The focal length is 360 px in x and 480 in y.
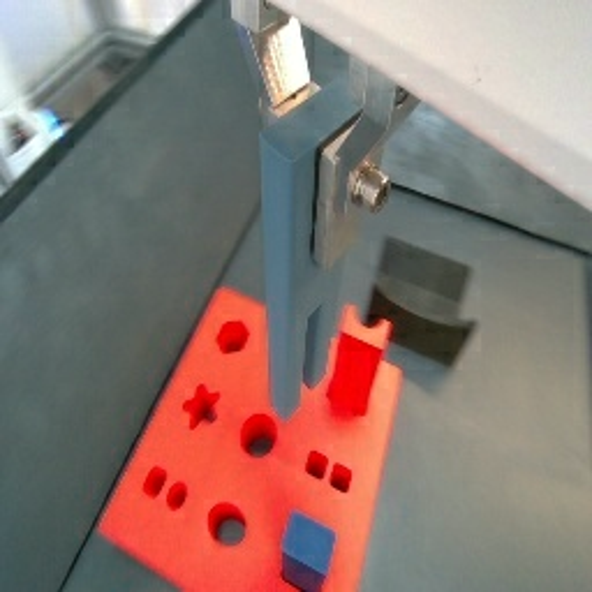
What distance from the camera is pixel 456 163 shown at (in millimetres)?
576

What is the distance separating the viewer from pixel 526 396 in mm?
441

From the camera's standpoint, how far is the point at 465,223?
577 millimetres

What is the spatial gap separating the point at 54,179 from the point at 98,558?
30.0 cm

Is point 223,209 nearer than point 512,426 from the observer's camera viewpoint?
No

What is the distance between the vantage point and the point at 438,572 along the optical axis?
14.04 inches

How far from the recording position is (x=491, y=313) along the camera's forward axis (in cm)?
49.8

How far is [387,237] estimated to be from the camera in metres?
0.52

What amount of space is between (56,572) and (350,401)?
1.023 ft

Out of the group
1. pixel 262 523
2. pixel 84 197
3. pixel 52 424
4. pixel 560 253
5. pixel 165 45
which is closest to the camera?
pixel 262 523

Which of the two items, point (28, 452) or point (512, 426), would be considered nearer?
point (28, 452)

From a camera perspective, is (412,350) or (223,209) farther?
(223,209)

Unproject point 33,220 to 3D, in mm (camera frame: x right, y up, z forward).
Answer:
(-261, 59, 366)

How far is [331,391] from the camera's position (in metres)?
0.38

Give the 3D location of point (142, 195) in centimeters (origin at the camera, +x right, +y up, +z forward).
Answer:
(-18.3, 9.7, 45.0)

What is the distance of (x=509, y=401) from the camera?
439 millimetres

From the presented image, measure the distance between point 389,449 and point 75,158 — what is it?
432 millimetres

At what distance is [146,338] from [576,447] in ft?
1.68

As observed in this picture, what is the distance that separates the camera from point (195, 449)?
36.3 cm

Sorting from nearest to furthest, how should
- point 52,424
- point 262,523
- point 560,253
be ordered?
point 262,523
point 52,424
point 560,253

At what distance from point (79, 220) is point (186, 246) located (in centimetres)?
12.9

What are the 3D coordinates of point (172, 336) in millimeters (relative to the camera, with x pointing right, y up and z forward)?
(-148, -36, 459)

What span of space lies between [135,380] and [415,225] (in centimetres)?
44.0
